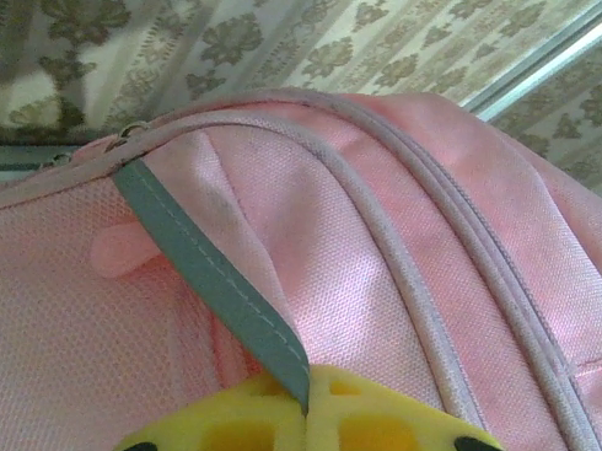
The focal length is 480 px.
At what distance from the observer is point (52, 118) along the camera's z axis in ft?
1.51

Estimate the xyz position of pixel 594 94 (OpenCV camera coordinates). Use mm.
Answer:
(466, -209, 753)

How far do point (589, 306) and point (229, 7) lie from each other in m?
0.38

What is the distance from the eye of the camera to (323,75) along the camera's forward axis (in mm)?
591

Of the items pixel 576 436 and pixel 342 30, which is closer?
pixel 576 436

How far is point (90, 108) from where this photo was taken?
1.546 ft

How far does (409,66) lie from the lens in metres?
0.66

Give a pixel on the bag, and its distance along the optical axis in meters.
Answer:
(428, 248), 0.137 meters

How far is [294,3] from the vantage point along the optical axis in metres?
0.45

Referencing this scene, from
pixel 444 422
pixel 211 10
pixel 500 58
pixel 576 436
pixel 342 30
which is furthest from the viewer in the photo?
pixel 500 58

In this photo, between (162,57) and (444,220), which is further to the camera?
(162,57)

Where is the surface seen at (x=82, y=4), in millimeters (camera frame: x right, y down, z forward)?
(-167, -170, 358)

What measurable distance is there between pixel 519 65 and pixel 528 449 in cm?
80.5

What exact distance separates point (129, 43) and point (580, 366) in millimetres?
411

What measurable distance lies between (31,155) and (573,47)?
0.78 m

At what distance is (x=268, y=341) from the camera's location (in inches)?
3.09

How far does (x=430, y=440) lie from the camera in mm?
64

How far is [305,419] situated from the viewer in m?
0.07
